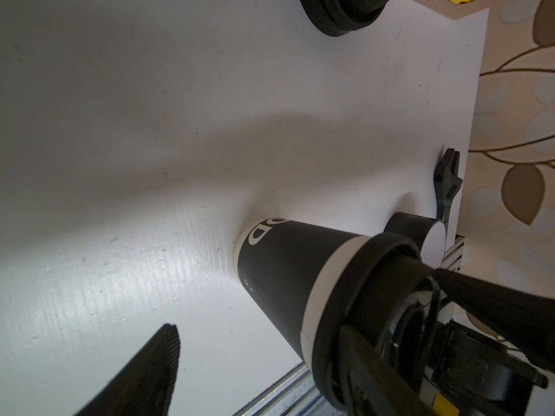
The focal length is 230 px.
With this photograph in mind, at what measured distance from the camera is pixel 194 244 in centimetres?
16.9

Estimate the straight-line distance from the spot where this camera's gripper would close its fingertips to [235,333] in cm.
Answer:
12.9

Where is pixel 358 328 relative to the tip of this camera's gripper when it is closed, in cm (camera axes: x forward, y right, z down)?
(0.3, 4.1, -0.6)

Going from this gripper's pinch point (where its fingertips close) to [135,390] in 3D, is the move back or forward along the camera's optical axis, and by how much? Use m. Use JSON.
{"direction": "back", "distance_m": 0.033}

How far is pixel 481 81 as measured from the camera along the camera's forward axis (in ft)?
1.654

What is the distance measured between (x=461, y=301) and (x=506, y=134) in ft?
1.762

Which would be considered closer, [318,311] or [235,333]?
[318,311]

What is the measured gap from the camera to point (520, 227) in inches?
20.00

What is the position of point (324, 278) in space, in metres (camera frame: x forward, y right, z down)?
(0.110, 0.021, 0.031)

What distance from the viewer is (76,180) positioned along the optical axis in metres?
0.120

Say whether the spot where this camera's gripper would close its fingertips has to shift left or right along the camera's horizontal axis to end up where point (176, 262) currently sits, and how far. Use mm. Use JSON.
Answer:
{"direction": "left", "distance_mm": 65}

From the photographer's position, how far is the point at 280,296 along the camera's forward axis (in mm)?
129

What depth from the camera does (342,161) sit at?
25.6 centimetres

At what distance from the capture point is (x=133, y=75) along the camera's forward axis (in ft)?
0.421

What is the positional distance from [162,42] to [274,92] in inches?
3.37

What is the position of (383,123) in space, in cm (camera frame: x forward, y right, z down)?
(29.2, 12.7, -9.5)

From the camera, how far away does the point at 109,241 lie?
134 millimetres

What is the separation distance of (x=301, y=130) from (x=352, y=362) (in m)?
0.175

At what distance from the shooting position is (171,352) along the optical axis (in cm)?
8.5

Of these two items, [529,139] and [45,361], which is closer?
[45,361]

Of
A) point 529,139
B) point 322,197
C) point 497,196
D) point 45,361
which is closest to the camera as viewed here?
point 45,361

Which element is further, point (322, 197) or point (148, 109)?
point (322, 197)

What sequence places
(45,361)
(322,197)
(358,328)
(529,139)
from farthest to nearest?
(529,139), (322,197), (45,361), (358,328)

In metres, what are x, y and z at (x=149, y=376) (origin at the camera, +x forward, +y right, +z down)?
(0.067, -0.039, 0.048)

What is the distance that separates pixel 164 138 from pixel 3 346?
0.137m

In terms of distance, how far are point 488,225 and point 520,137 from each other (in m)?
0.175

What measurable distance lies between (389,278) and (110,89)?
16.9cm
